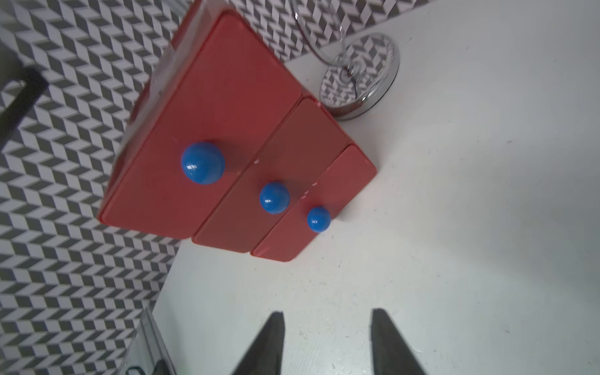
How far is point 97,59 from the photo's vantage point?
21.08 inches

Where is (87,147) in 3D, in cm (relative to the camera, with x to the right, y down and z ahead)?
(-49.8, -8.8, 53.7)

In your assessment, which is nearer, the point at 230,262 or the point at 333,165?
the point at 333,165

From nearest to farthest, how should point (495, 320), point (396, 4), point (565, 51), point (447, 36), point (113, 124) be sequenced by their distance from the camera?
1. point (495, 320)
2. point (565, 51)
3. point (447, 36)
4. point (396, 4)
5. point (113, 124)

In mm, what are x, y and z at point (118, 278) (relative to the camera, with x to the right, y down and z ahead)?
(-479, 224, 598)

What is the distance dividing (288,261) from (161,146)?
22.1cm

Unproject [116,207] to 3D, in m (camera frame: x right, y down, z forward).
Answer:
(-0.146, 0.015, 0.182)

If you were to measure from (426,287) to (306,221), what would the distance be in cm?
14.1

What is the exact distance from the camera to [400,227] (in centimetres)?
24.0

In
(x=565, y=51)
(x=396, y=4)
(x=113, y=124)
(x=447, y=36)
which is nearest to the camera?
(x=565, y=51)

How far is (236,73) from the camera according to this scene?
6.38 inches

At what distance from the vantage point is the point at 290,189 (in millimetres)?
249

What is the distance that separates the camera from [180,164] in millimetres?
183

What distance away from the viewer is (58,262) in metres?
0.52

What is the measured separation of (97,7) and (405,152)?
719 mm

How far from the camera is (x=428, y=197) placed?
0.760 ft

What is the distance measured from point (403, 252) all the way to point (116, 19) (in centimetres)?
76.3

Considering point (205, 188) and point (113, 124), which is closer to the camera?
point (205, 188)

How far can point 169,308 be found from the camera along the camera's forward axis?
52.3 cm

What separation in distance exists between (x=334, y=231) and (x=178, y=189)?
18.7 cm

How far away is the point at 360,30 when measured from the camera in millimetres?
450

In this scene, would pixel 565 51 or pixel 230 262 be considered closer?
pixel 565 51

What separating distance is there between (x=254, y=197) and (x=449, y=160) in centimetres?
21.1
